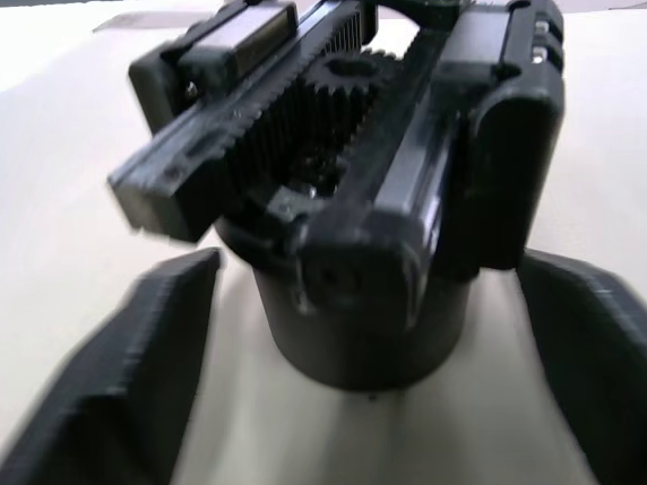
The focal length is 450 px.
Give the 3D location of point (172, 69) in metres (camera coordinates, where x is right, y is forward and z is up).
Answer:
(-0.023, 0.068, 0.026)

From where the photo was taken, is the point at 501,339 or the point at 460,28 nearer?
the point at 460,28

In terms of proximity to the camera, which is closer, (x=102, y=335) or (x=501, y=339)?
(x=102, y=335)

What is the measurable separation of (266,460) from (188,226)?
0.06 m

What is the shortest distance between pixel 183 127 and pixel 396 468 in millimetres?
71

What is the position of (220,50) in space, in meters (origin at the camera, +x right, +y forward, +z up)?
(-0.015, 0.066, 0.028)

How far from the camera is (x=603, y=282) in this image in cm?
7.2

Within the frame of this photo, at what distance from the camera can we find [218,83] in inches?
2.61

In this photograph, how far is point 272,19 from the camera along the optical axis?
0.241ft

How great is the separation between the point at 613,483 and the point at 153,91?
0.09 metres

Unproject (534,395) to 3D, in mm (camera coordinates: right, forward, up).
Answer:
(43, 92, -31)

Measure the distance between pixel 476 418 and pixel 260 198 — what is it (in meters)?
0.06

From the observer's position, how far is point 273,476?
0.285 feet

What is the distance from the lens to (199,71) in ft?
0.22

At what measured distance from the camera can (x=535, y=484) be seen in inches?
3.10

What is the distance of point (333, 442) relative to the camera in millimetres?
91

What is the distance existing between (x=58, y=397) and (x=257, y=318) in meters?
0.06

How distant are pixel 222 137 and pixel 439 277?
4.1 centimetres

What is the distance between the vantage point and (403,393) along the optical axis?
9.7cm

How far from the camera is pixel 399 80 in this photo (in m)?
0.07

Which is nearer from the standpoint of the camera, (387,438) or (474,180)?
(474,180)
